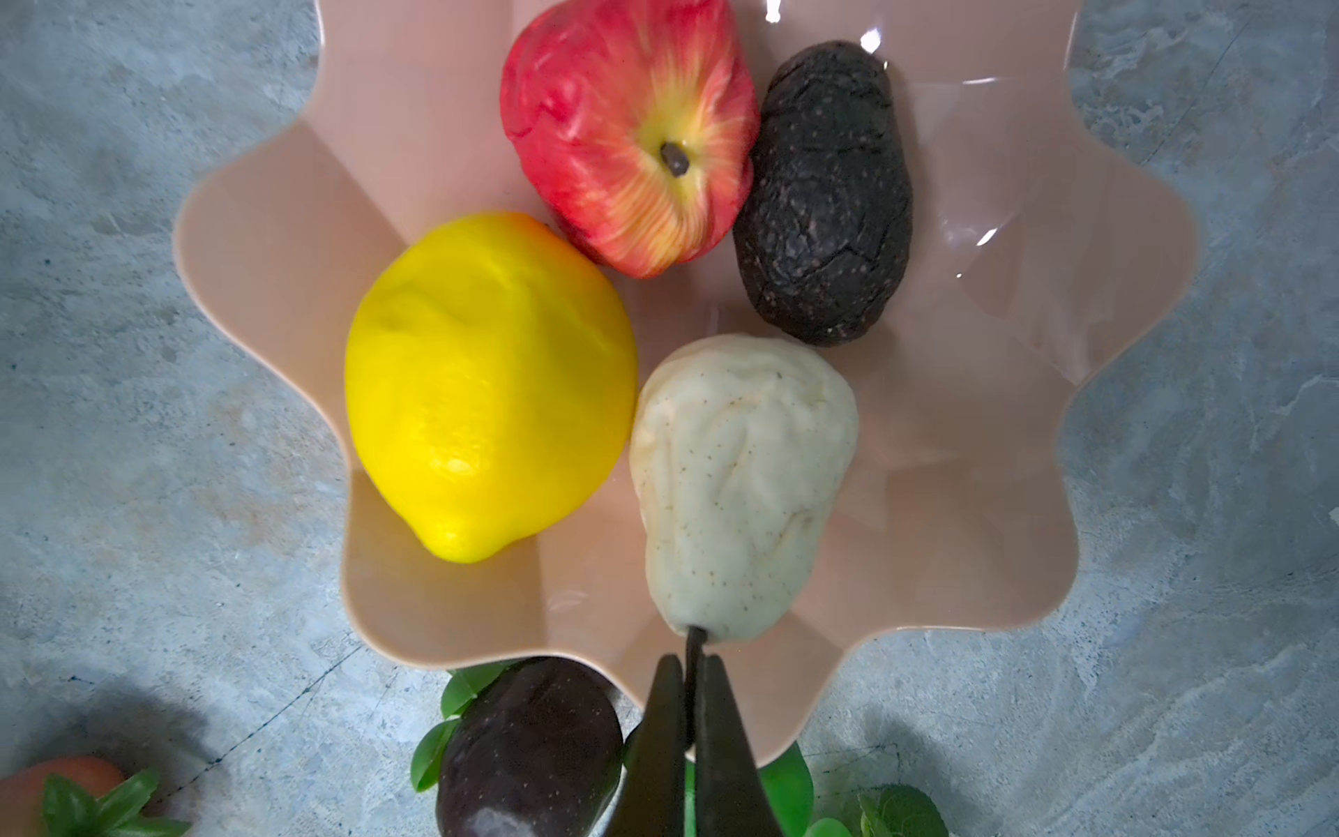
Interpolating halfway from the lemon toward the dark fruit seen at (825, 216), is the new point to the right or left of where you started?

right

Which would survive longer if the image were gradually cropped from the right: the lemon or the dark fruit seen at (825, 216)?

the lemon

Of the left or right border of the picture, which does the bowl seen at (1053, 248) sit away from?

left

